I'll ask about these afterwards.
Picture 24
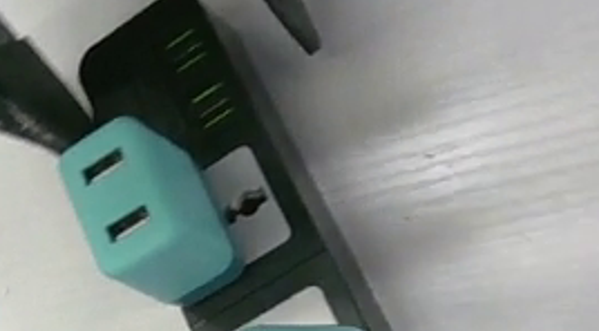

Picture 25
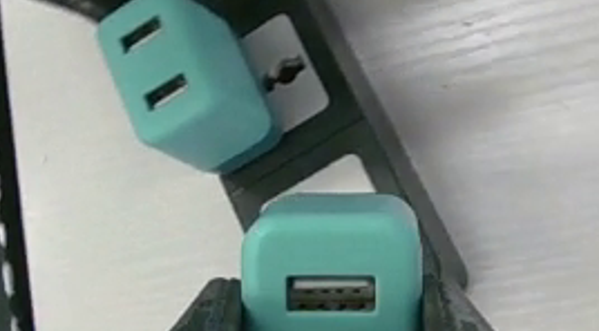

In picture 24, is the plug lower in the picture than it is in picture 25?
yes
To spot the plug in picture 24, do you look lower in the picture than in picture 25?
yes
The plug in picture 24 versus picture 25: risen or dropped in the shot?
dropped
